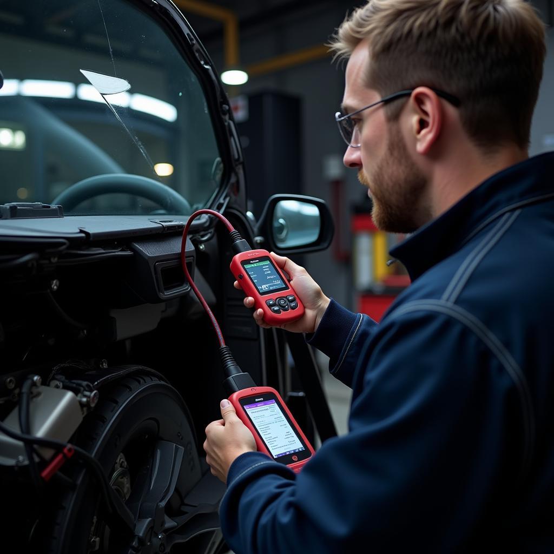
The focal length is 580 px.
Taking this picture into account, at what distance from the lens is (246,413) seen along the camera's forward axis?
1044 millimetres

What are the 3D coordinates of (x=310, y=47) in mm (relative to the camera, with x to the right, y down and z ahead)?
(371, -2514, 6363)

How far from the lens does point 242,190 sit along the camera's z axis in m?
1.64

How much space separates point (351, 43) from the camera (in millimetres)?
1003

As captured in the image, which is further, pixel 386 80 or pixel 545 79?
pixel 545 79

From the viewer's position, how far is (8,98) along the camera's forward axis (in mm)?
1171

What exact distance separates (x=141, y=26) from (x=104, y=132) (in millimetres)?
271

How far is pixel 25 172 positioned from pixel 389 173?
47.4 inches

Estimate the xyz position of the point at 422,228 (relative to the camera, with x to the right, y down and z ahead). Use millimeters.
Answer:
(207, -69, 822)

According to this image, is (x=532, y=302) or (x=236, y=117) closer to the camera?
(x=532, y=302)

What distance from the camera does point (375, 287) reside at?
4926 millimetres

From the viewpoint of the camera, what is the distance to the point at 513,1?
856 mm

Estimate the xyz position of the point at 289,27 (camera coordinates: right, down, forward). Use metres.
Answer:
(0.14, -2.81, 6.53)

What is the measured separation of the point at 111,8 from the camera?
1.33 metres

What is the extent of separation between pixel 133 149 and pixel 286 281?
496mm

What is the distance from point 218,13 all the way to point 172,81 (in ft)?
17.7

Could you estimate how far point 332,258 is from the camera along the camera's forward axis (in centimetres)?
637

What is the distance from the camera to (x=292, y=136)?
6.09 m

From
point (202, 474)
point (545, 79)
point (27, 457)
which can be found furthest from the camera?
point (545, 79)

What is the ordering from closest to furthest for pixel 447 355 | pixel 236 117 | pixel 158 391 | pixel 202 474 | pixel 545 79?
pixel 447 355 < pixel 158 391 < pixel 202 474 < pixel 545 79 < pixel 236 117

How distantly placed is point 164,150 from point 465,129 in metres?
0.97

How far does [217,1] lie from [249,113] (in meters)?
1.92
